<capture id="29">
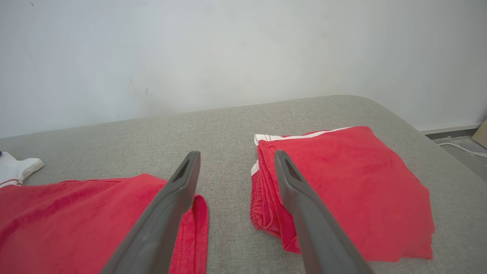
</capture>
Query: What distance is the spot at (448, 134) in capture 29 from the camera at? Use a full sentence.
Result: The spot at (448, 134) in capture 29 lies at roughly 28.6in from the camera.
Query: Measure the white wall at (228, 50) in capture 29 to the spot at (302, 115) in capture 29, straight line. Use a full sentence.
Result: The distance of the white wall at (228, 50) in capture 29 from the spot at (302, 115) in capture 29 is about 10.7in.
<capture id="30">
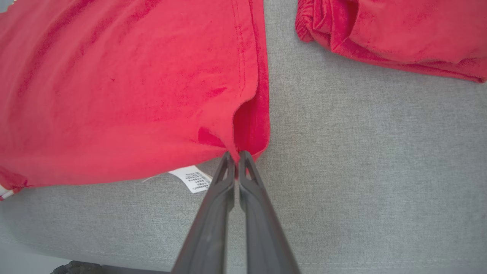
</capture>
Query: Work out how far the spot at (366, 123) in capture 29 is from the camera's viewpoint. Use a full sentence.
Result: The camera is separated from the spot at (366, 123) in capture 29 by 12.8in.
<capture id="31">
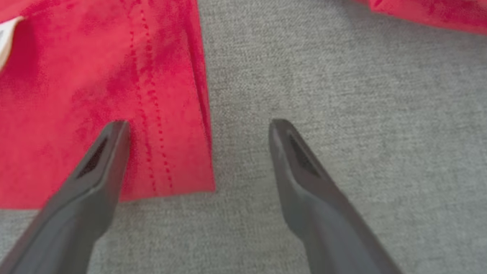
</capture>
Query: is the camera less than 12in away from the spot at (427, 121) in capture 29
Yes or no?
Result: No
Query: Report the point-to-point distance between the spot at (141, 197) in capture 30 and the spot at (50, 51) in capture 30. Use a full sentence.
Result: The vector from the spot at (141, 197) in capture 30 to the spot at (50, 51) in capture 30 has a length of 7.2in.
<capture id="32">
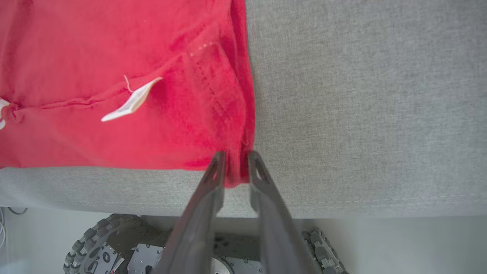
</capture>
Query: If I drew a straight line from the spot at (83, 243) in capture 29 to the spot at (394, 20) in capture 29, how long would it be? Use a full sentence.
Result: The distance separating the spot at (83, 243) in capture 29 and the spot at (394, 20) in capture 29 is roughly 29.3in.
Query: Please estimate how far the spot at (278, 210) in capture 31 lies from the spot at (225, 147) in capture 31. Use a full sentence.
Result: Taking depth into account, the spot at (278, 210) in capture 31 and the spot at (225, 147) in capture 31 are 1.0in apart.
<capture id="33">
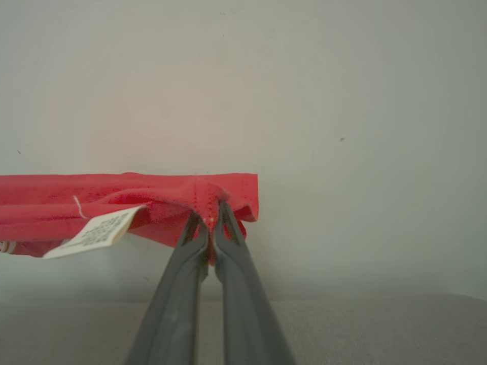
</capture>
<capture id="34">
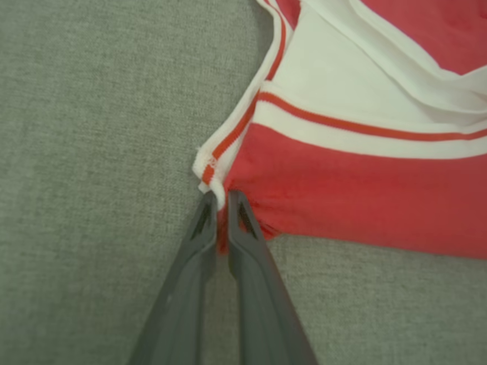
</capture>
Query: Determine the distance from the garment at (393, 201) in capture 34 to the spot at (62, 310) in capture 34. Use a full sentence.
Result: The actual distance between the garment at (393, 201) in capture 34 and the spot at (62, 310) in capture 34 is close to 5.0in.
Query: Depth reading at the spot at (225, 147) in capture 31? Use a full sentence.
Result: The camera is separated from the spot at (225, 147) in capture 31 by 4.5in.
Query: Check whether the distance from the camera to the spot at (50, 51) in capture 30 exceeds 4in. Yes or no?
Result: Yes
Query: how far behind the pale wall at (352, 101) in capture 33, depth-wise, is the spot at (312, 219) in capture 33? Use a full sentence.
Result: Depth-wise, the spot at (312, 219) in capture 33 exceeds the pale wall at (352, 101) in capture 33 by 2.6in.
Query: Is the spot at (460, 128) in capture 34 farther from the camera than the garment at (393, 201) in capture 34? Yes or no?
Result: Yes
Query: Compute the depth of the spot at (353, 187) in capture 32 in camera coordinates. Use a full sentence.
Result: The spot at (353, 187) in capture 32 lies at roughly 5.1in from the camera.
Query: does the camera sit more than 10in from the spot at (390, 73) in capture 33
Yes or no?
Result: Yes
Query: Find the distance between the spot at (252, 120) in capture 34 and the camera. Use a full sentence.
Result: The spot at (252, 120) in capture 34 appears at a camera distance of 4.2in.
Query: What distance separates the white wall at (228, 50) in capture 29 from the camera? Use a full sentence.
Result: Along the camera's viewing axis, the white wall at (228, 50) in capture 29 is 19.0in out.
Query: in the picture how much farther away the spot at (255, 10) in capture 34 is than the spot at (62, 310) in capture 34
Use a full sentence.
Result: Along the viewing axis, the spot at (255, 10) in capture 34 lies beyond the spot at (62, 310) in capture 34 by 2.4in.
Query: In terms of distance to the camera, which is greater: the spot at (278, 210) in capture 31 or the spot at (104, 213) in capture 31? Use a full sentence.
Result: Of the spot at (278, 210) in capture 31 and the spot at (104, 213) in capture 31, the camera is farther from the spot at (278, 210) in capture 31.
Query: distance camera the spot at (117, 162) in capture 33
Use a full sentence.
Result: From where the picture was taken, the spot at (117, 162) in capture 33 is about 16.5in away.
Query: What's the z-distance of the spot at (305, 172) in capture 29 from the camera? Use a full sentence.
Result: From the lens, the spot at (305, 172) in capture 29 is about 7.2in away.
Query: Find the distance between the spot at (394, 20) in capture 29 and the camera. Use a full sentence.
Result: The photo places the spot at (394, 20) in capture 29 at a depth of 18.3in.
